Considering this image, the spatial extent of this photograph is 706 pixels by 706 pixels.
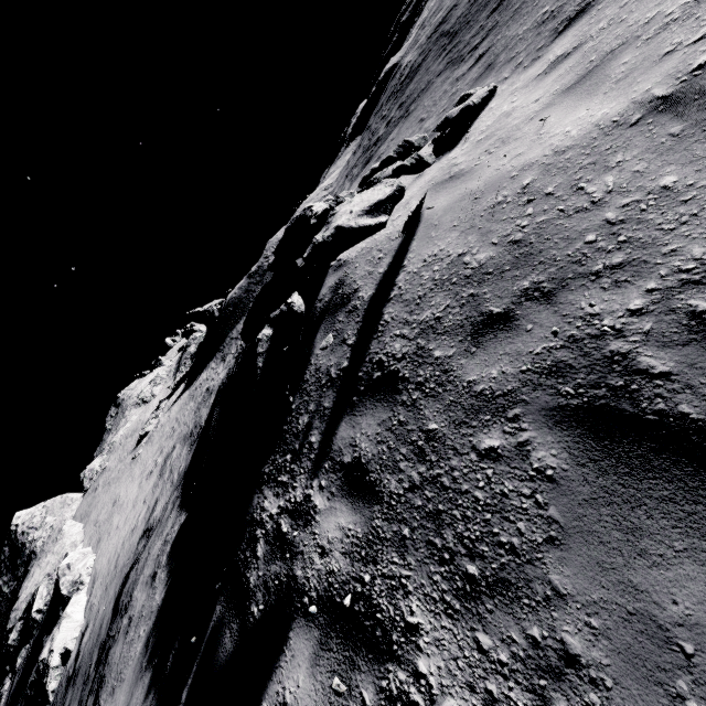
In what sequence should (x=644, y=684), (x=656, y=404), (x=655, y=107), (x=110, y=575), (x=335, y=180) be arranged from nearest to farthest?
(x=644, y=684), (x=656, y=404), (x=655, y=107), (x=110, y=575), (x=335, y=180)

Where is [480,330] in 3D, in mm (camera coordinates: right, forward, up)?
(1154, 3197, 205)

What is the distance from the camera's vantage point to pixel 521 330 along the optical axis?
287cm

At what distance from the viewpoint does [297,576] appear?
348cm

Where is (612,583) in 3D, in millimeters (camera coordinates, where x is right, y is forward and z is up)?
(1349, 1833, -1194)

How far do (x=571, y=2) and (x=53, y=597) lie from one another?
35.3 meters

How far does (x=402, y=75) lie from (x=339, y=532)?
2132 centimetres

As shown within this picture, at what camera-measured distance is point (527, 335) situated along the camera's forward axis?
281cm

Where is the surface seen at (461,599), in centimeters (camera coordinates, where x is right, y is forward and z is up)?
(73, 237, -165)

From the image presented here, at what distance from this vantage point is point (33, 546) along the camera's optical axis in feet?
111

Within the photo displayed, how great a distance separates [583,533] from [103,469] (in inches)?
2017

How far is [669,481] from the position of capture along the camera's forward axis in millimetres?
1829

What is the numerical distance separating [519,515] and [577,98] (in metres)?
4.16

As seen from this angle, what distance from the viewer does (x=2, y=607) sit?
3806cm

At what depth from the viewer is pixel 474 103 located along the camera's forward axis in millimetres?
5793

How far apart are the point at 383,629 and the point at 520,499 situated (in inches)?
55.8

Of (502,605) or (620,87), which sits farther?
(620,87)

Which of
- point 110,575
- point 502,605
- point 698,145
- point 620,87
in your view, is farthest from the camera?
point 110,575

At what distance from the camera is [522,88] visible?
5.07 metres

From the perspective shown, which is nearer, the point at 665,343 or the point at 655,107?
the point at 665,343

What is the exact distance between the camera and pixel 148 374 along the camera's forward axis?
5859 cm

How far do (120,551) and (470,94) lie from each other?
25.6 m

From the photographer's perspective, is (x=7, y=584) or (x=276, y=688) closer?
(x=276, y=688)
